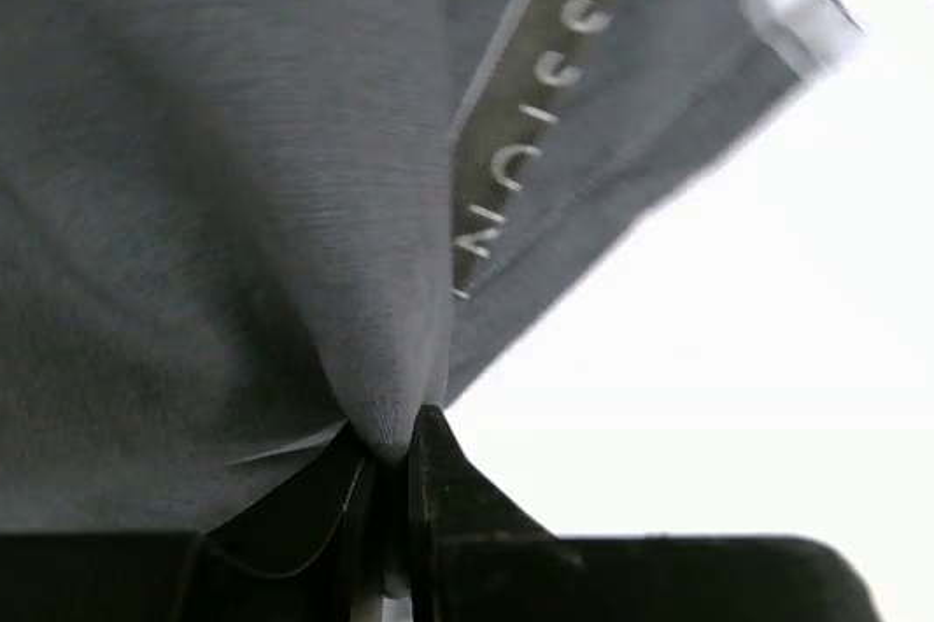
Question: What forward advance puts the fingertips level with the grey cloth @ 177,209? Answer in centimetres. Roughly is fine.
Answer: 3 centimetres.

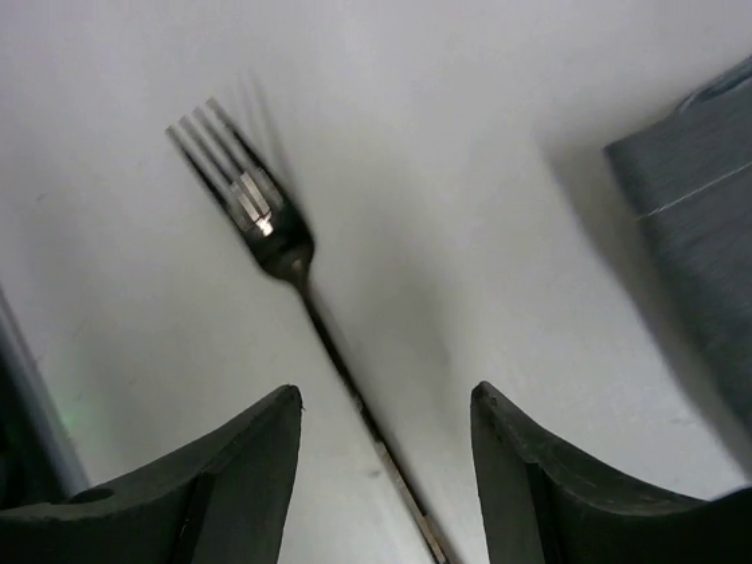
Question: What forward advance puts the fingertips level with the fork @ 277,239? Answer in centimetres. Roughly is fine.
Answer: 6 centimetres.

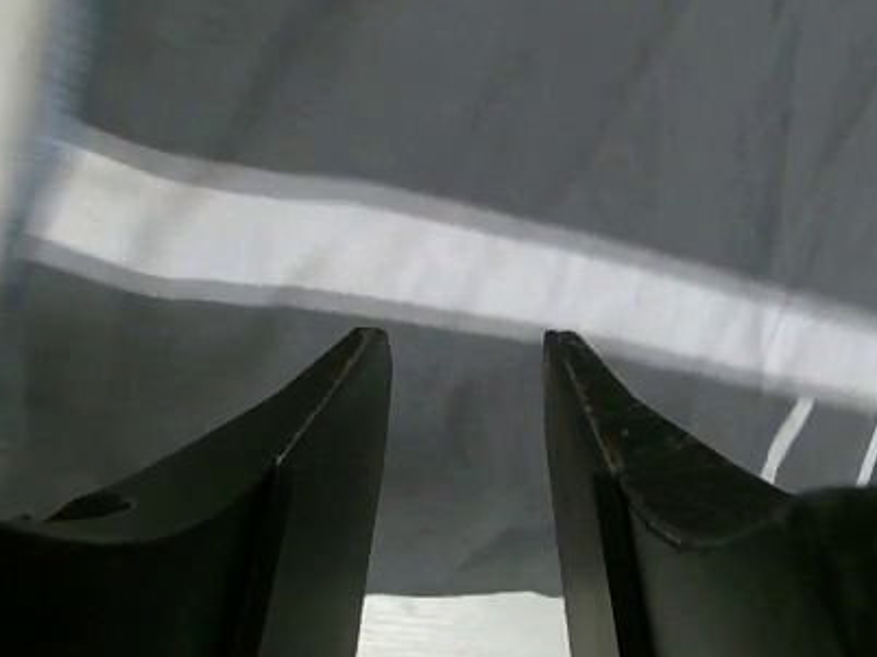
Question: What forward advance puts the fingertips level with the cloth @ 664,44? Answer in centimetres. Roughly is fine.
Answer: 13 centimetres.

